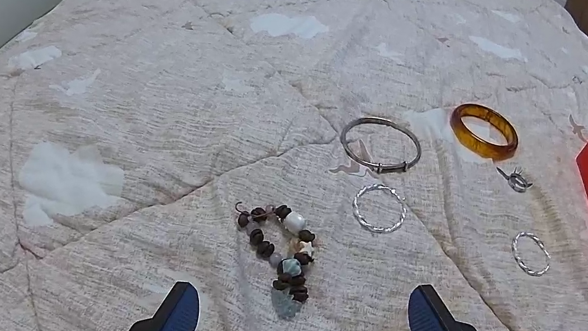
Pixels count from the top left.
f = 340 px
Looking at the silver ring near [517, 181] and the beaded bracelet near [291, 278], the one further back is the silver ring.
